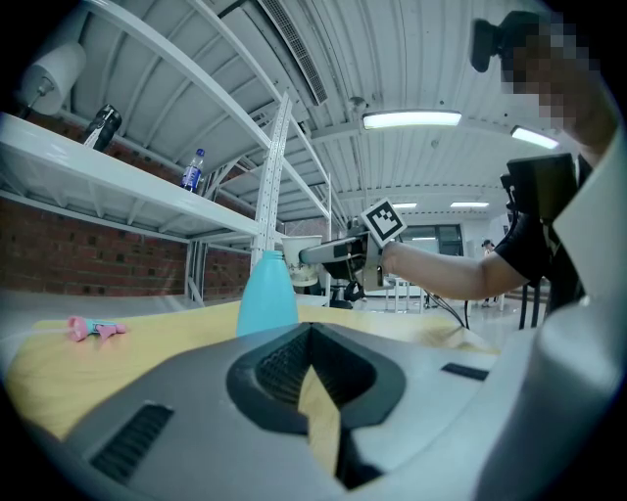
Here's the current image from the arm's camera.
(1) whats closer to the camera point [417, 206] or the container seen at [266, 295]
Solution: container seen at [266, 295]
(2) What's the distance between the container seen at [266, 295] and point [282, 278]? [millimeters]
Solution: 28
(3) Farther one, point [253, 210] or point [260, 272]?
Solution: point [253, 210]
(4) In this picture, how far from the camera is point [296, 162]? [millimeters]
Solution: 1254
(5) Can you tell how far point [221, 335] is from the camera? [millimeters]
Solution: 206
